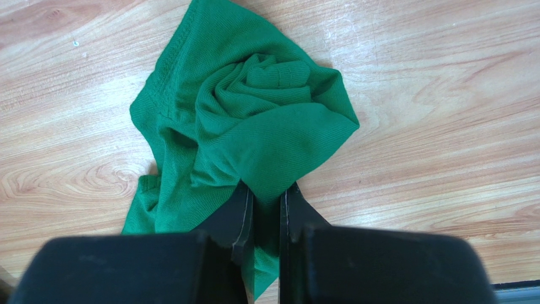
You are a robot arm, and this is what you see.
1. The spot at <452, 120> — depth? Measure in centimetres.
It's roughly 15.7 centimetres from the lens.
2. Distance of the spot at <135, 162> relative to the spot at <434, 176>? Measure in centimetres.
Estimated: 19.8 centimetres.
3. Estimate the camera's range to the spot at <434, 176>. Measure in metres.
0.176 metres or so.
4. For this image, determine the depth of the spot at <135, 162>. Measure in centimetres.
The spot at <135, 162> sits about 18.2 centimetres away.
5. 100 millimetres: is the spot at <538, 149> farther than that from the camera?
yes
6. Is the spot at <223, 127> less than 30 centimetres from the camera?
yes
